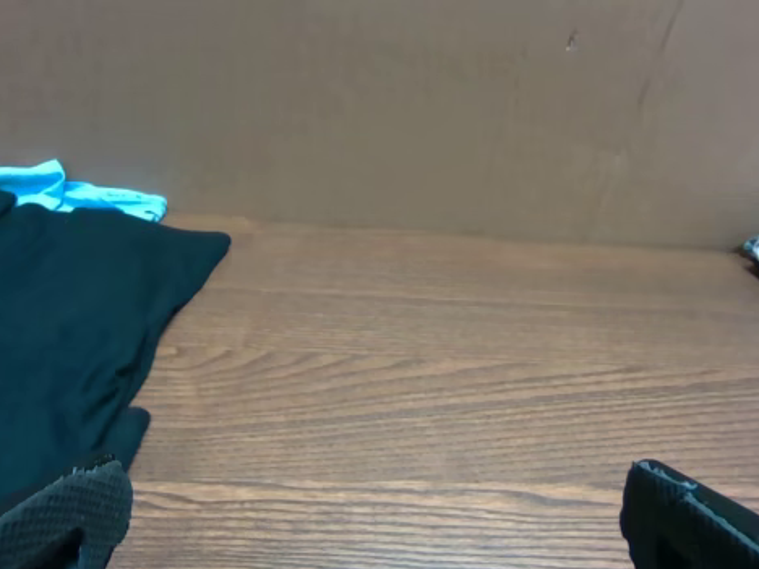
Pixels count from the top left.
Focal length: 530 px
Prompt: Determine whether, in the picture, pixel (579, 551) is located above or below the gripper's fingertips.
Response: In the picture, pixel (579, 551) is below the gripper's fingertips.

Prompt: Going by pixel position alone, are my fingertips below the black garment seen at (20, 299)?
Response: Yes.

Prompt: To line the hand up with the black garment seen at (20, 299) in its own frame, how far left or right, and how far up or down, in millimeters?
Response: The alignment correction needed for the black garment seen at (20, 299) in the gripper frame is 265 mm to the left and 103 mm down.

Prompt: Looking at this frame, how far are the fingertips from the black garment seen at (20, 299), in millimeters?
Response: About 395 mm from the black garment seen at (20, 299).

